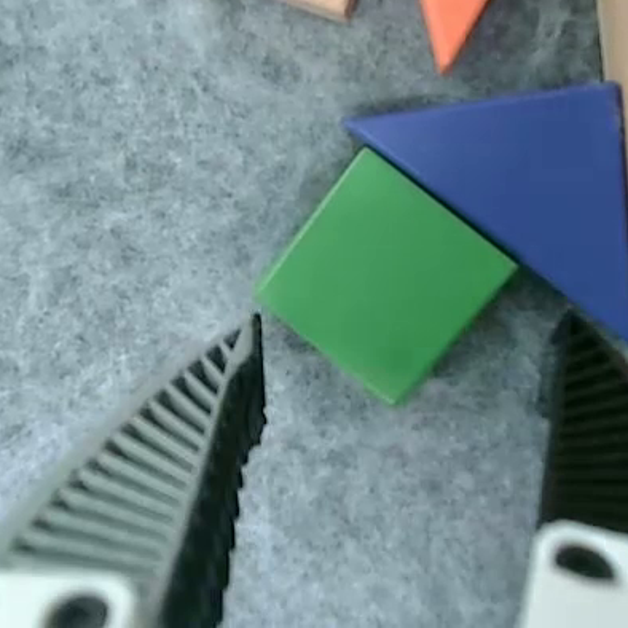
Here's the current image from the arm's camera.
### Can the hand, opened 60 mm, get around the green square?
yes

### depth of the blue triangle
Tell me briefly.
About 129 mm from the camera.

### Report the depth value at the green square. Tell me briefly.
Maybe 133 mm.

### Report the point-to-point distance between the blue triangle seen at (526, 166) and the green square seen at (386, 276). Tell me briefly.
Estimated: 32 mm.

